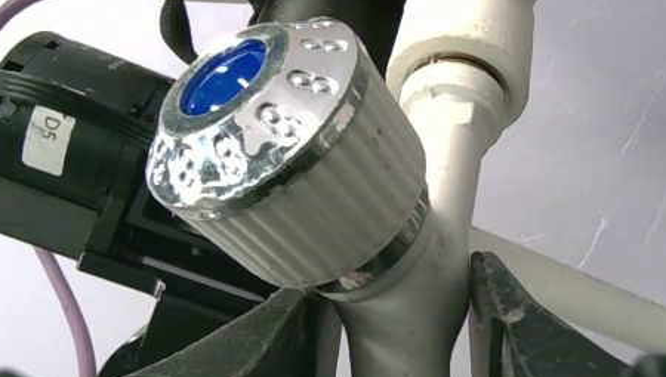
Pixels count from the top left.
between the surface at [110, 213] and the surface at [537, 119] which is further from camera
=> The surface at [537, 119].
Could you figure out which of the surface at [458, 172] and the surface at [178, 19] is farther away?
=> The surface at [178, 19].
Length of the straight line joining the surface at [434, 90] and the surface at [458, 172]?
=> About 0.9 inches.
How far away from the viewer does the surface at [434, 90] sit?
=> About 6.1 inches.
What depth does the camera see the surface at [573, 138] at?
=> About 24.6 inches.
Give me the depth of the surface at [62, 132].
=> About 8.7 inches.
